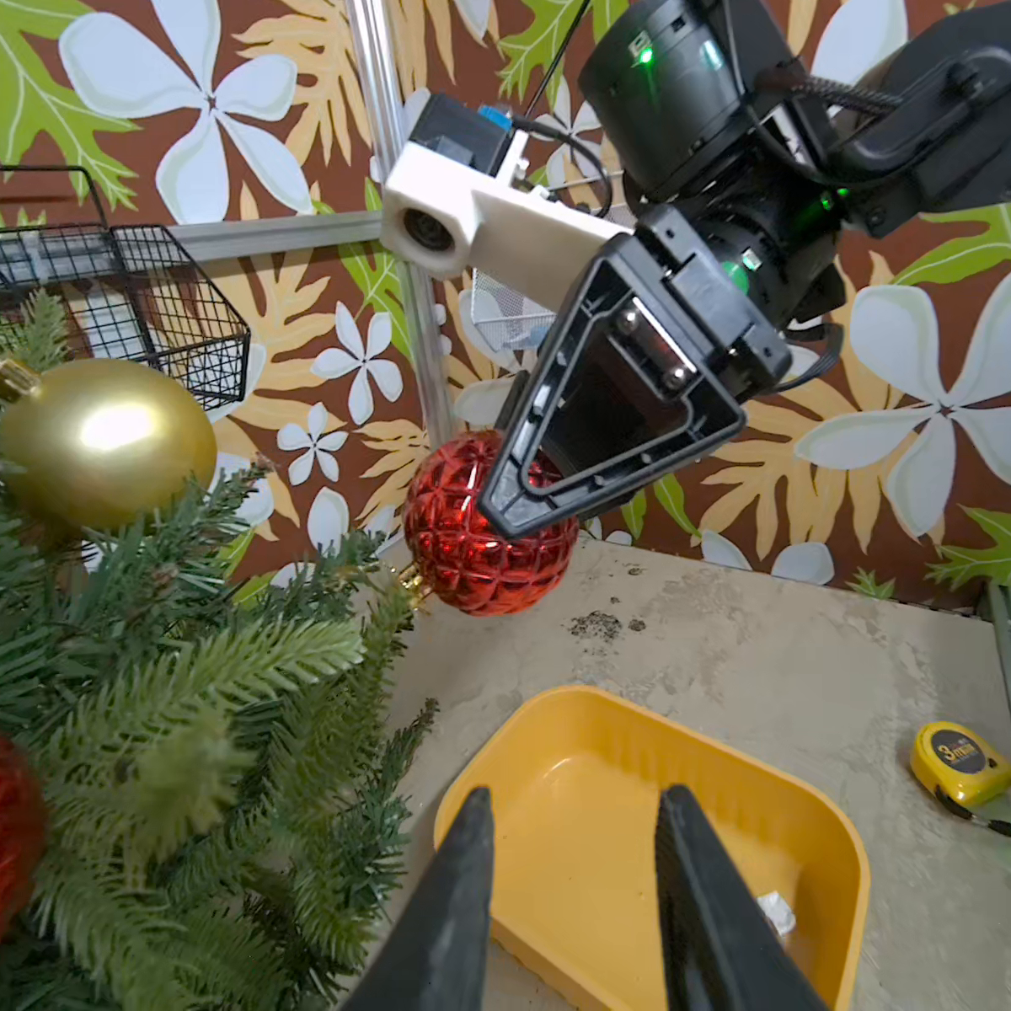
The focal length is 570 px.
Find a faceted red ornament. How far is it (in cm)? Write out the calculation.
Location: (488, 574)
Edge pixels: (423, 463), (541, 597)
Apparent size = sqrt((541 - 423)^2 + (597 - 463)^2) = 179 px
Physical size ≈ 5.2 cm
Distance = focal length * physical size / apparent size = 570 * 5.2 / 179 = 16.6 cm
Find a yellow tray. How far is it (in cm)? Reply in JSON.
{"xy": [583, 756], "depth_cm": 45.6}
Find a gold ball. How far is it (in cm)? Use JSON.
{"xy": [105, 436], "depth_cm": 17.1}
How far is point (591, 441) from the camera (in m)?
0.182
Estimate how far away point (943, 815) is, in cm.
40.6
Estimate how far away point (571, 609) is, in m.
0.639
